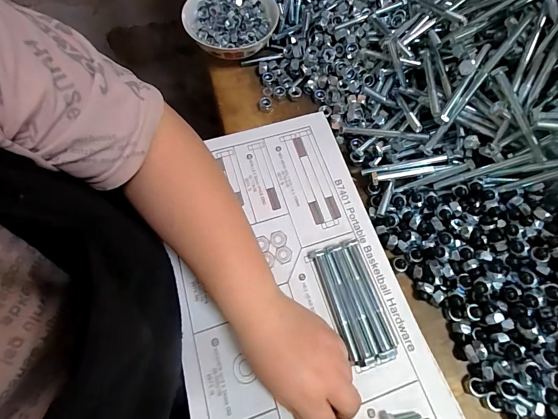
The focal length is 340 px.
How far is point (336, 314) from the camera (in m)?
0.332
